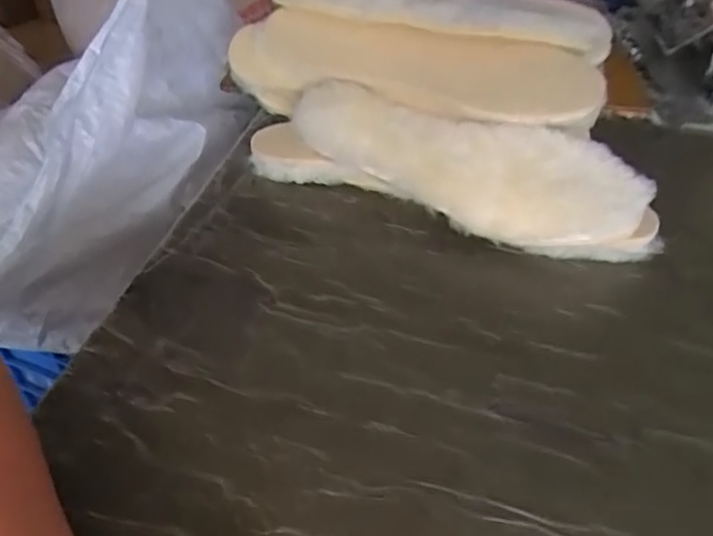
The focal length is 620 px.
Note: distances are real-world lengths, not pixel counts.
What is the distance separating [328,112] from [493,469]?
31.4 centimetres

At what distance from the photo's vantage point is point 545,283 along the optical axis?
47.0 cm

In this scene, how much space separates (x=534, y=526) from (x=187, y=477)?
0.636 feet

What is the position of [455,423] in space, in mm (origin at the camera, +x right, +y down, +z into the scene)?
(61, 95, 377)

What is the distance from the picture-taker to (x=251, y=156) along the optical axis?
533 mm

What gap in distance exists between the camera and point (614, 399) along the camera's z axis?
0.398 m

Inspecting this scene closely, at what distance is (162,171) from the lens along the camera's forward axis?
613 millimetres

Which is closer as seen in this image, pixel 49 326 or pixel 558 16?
pixel 558 16

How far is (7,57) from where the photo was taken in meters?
1.098

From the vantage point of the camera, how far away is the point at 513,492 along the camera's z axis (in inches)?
13.76

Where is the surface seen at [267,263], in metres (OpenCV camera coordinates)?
(-0.067, -0.004, 0.467)

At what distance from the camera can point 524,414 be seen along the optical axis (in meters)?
0.387

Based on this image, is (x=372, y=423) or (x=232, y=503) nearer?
(x=232, y=503)

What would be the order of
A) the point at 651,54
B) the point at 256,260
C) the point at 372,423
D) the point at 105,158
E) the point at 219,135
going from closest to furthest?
the point at 372,423
the point at 256,260
the point at 105,158
the point at 219,135
the point at 651,54

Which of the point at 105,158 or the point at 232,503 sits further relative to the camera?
the point at 105,158

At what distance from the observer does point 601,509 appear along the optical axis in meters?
0.343

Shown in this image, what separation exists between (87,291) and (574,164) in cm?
46.5

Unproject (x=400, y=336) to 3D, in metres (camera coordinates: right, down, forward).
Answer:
(0.031, 0.047, 0.427)

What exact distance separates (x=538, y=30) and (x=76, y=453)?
446mm

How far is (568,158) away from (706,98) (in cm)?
33.3

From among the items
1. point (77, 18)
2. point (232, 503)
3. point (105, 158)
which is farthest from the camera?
point (77, 18)

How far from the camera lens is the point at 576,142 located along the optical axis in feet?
1.590

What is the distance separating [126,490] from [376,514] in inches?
5.39
